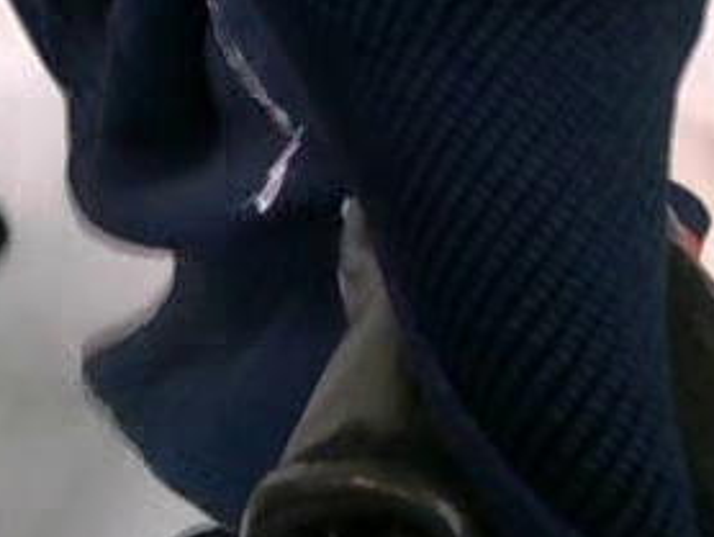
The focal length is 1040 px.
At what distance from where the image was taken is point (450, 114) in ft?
0.18

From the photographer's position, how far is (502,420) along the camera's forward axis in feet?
0.19

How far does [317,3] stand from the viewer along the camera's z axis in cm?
5.7

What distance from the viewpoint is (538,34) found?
54 millimetres

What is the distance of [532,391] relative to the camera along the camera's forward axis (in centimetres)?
5.7

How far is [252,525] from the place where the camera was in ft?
0.21

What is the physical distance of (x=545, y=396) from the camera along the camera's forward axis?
0.06 metres

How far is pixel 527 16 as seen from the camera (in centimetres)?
5.3

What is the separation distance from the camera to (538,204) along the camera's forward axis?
5.5 cm
